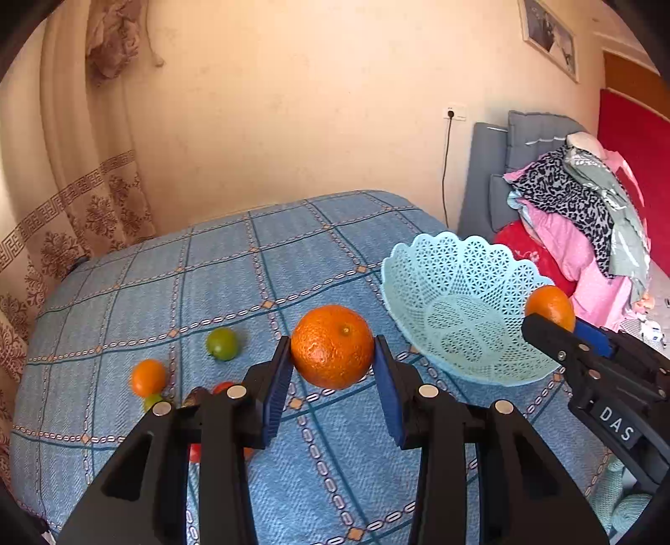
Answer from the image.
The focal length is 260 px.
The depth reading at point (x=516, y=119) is 92.3 cm.
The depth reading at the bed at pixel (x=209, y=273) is 34.5 cm.
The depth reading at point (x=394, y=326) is 26.7 cm.
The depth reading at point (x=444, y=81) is 94.1 cm.
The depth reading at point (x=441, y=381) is 21.1 cm.
